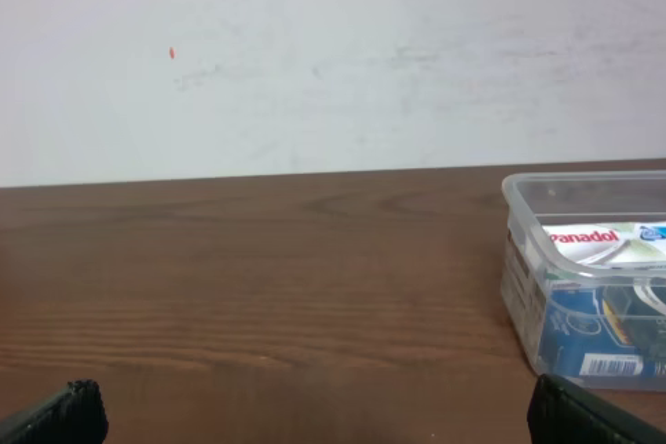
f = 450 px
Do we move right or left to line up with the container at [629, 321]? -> Right
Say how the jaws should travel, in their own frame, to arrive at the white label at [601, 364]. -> 7.3 in right / 4.7 in down / 5.7 in forward
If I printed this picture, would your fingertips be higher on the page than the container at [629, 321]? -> No
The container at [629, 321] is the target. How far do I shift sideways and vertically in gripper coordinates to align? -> 7.5 in right / 3.3 in down
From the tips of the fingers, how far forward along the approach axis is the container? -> 5.6 in
